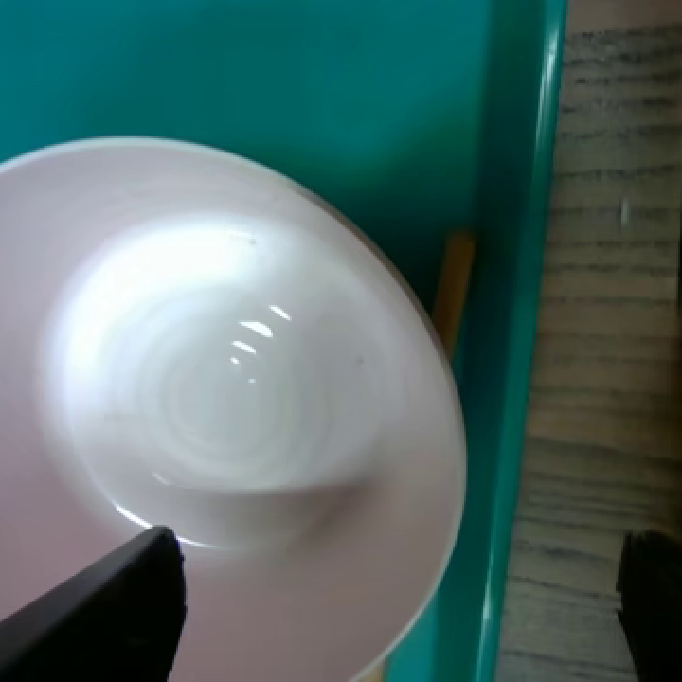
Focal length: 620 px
- Camera view: the pale-pink bowl @ [161, 379] left or right of the gripper?
A) right B) left
- B)
- From this vantage point, how far off is the pale-pink bowl @ [161, 379]?
A) 3.4 inches B) 6.0 inches C) 1.9 inches D) 1.1 inches
- B)
